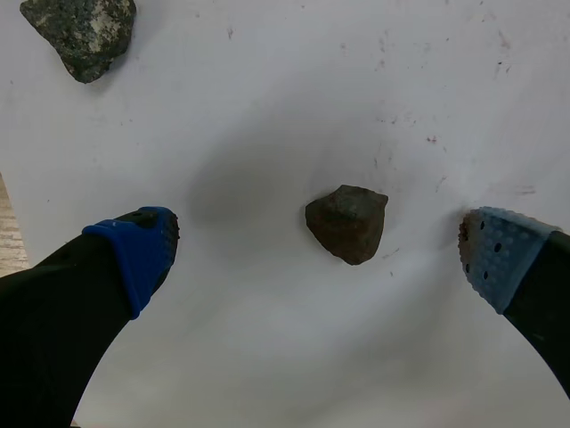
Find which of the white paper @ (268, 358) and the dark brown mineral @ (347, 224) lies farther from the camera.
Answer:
white paper
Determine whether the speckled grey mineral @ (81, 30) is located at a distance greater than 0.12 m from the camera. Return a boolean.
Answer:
False
